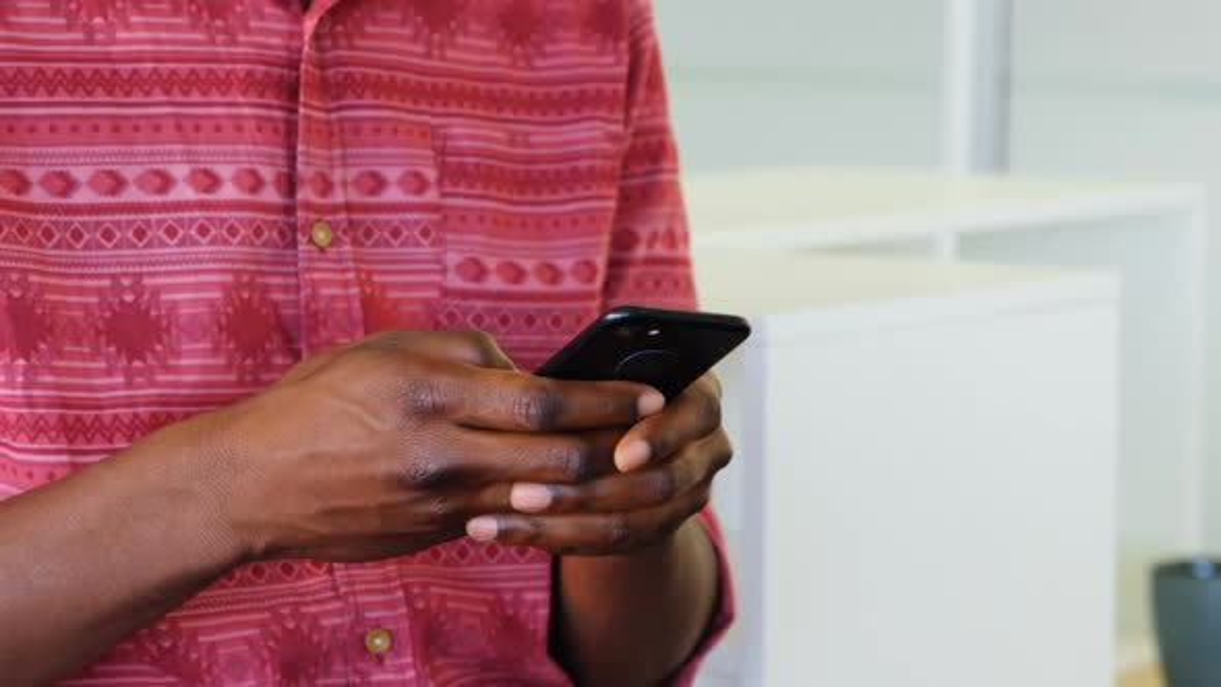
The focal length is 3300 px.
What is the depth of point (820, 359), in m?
1.660
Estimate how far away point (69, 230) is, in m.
1.362
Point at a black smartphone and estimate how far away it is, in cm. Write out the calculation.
Pixel: (648, 348)
Opposite edges: (539, 369), (750, 334)
Size in the image = sqrt((750 - 539)**2 + (369 - 334)**2) = 214 px
Real size ~ 8.3 cm
Distance = focal length * real size / size in the image = 3300 * 8.3 / 214 = 128.0 cm
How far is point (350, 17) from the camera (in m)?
1.428
